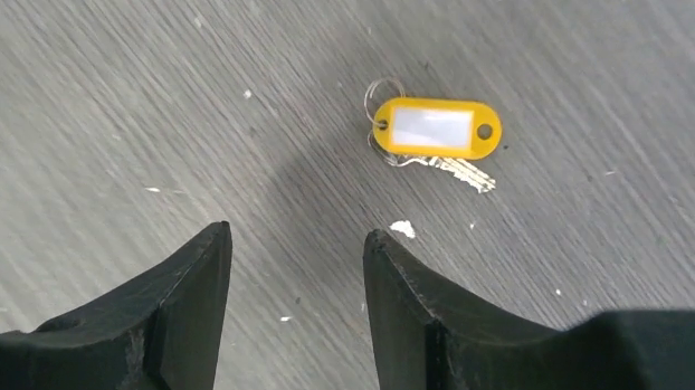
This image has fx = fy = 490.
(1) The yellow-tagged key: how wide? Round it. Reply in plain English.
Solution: Probably around 2 centimetres.
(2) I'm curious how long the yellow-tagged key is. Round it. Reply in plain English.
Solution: around 5 centimetres
